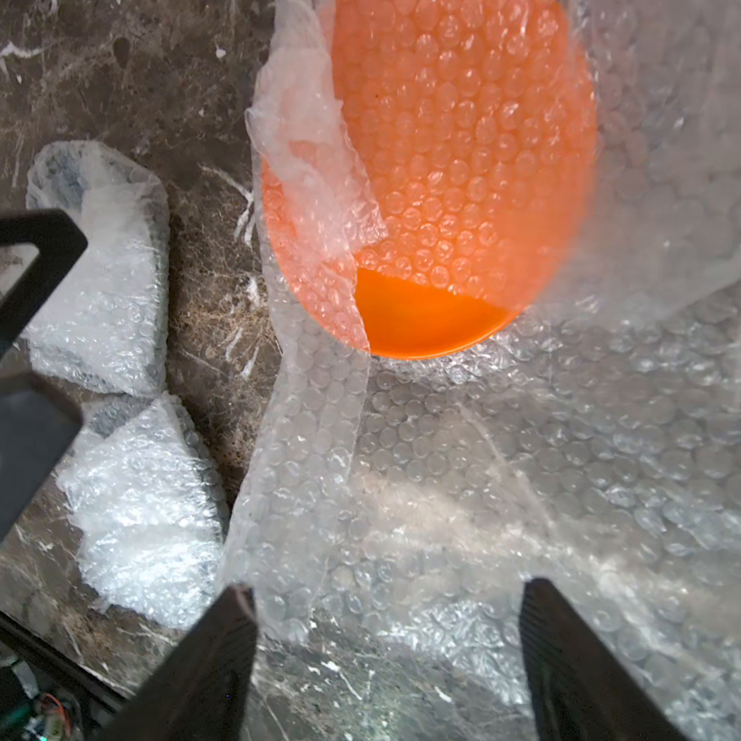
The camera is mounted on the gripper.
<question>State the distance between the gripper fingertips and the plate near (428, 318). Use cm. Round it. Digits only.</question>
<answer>12</answer>
